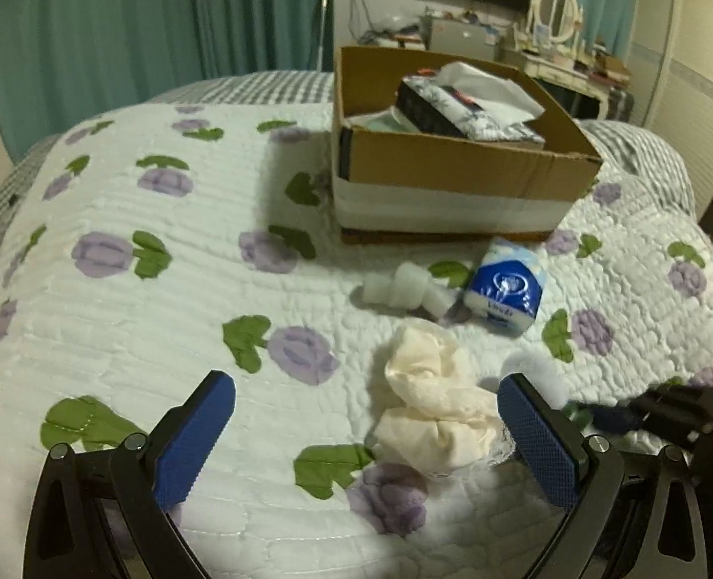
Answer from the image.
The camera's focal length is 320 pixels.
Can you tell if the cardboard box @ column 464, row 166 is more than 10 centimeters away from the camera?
Yes.
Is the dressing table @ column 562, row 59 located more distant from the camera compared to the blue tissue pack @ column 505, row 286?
Yes.
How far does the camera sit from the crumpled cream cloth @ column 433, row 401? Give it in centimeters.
Roughly 14.1 centimeters.
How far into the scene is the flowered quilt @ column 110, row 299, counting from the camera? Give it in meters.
About 0.130 meters.
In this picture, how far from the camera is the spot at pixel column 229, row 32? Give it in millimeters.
Close to 1431 millimeters.
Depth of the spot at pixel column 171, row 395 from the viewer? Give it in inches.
4.5 inches, roughly.
